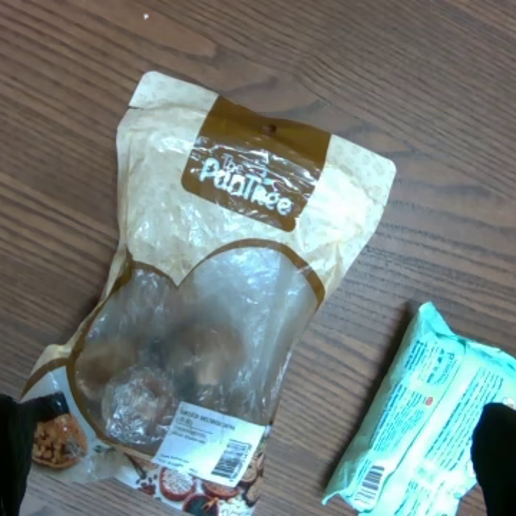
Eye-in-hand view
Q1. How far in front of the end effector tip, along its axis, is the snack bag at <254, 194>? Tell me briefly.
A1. 172 mm from the fingertips.

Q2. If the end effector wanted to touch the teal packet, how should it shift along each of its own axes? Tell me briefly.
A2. 89 mm right, 154 mm down and 111 mm forward, gripper frame.

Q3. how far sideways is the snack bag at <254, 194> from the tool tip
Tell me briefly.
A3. Probably 4 mm right.

